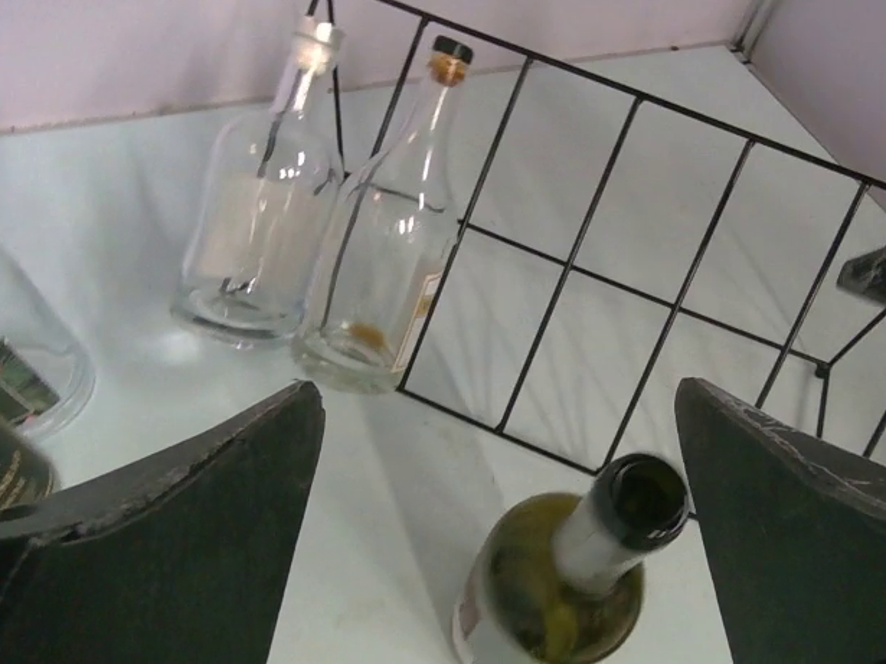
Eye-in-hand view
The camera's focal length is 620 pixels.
If the gripper and the black cap at (x=640, y=494) were listed in the camera's left-to-right order, would the black cap at (x=640, y=494) come first?
A) yes
B) no
B
If the left half of the photo were blacked out, could you still see the black cap at (x=640, y=494)?
A) yes
B) no
A
